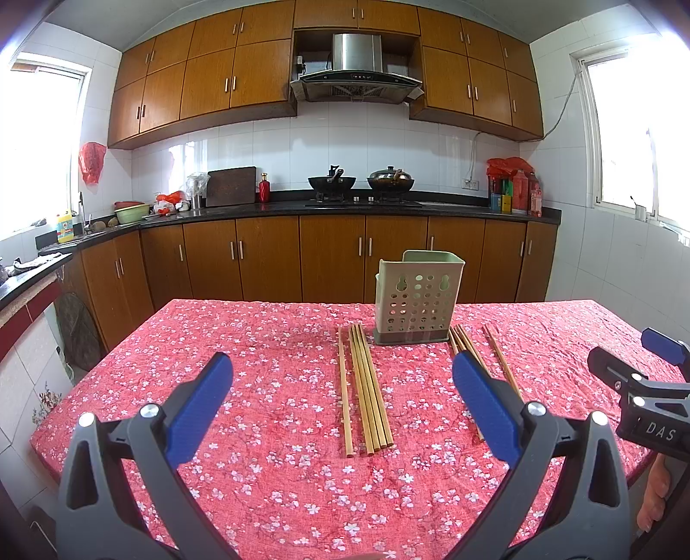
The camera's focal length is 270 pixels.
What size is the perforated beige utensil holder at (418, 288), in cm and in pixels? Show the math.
Actual size ≈ 15.4 cm
Edges: (417, 343), (421, 250)
Size in pixels = √((421 − 417)² + (343 − 250)²) = 93 px
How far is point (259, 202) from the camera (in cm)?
183.3
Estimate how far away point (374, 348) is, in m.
0.412
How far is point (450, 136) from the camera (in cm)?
181.8
